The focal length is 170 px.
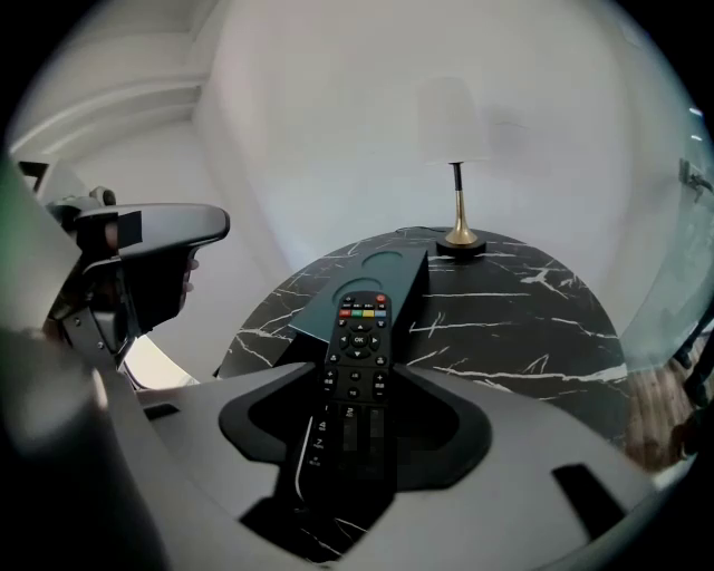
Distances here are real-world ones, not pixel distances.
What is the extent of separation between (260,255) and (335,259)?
3.365 ft

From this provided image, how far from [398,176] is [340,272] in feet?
1.362

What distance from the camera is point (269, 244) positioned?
43.31 inches

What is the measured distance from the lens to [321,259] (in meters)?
0.604

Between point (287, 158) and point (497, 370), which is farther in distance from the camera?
point (287, 158)

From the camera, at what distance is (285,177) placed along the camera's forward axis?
69.4 centimetres

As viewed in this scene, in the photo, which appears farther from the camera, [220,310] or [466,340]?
[220,310]

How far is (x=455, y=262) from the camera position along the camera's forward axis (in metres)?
0.354

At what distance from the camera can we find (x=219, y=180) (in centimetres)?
93.4

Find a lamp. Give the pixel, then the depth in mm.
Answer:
(460, 238), 371 mm

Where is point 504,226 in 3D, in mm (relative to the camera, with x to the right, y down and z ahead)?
(473, -183, 424)

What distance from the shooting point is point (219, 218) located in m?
0.091

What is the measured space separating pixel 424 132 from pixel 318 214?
573 millimetres

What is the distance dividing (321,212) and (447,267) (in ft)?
1.969

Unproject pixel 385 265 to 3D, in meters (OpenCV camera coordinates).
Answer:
(0.050, -0.032, 0.295)

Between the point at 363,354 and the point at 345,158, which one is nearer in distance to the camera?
the point at 363,354

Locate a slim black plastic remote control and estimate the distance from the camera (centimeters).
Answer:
(357, 335), 11.5 centimeters

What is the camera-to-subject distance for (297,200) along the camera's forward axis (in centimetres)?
74.6

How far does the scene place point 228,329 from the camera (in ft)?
3.905
